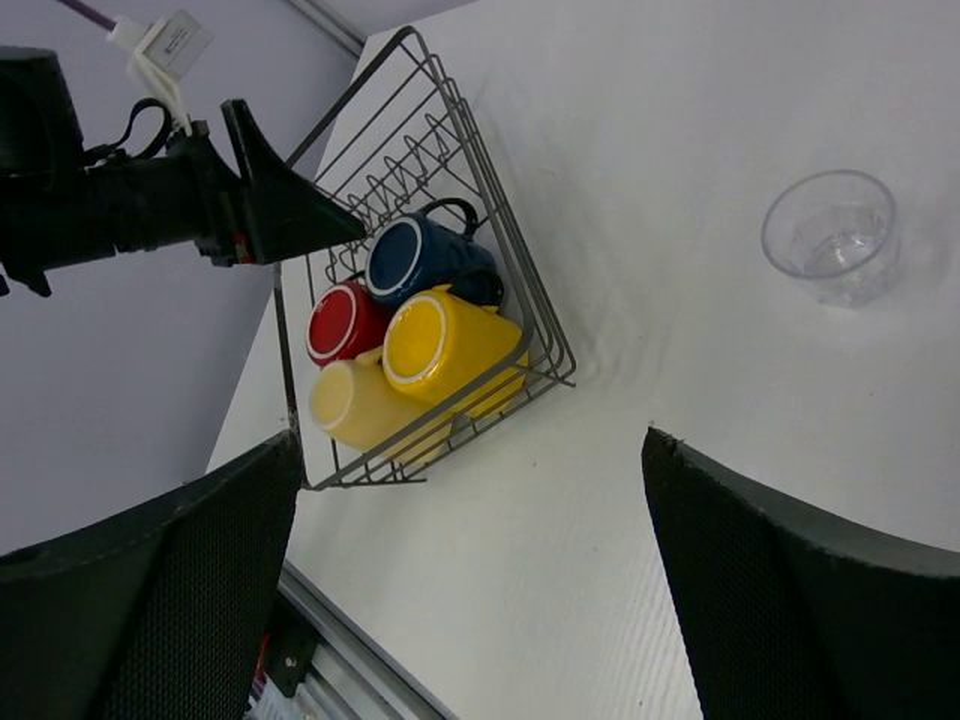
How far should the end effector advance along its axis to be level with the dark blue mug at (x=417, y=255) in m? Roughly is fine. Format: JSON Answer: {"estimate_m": 0.29}
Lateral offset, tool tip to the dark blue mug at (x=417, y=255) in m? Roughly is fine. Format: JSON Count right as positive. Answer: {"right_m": -0.04}
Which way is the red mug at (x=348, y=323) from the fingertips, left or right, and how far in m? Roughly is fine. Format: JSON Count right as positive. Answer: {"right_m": -0.11}
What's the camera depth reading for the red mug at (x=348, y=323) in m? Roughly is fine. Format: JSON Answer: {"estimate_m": 0.51}
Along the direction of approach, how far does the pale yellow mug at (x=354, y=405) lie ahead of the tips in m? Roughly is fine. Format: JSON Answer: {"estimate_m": 0.18}
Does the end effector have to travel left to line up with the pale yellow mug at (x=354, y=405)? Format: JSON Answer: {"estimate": true}
